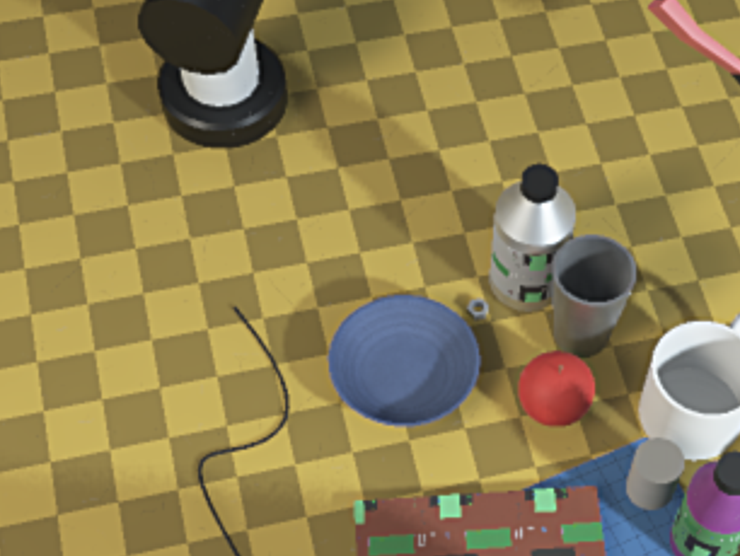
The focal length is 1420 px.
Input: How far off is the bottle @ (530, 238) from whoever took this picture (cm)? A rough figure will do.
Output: 115
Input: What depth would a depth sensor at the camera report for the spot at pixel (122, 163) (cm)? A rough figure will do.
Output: 133
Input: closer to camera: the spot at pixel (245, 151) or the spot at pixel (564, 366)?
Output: spot at pixel (564, 366)
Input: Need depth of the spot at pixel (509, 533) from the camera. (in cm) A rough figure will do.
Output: 111
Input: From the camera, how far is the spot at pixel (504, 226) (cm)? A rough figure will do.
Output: 116
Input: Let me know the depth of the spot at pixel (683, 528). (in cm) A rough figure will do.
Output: 107
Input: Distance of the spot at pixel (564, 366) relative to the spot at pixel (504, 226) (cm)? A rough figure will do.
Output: 12
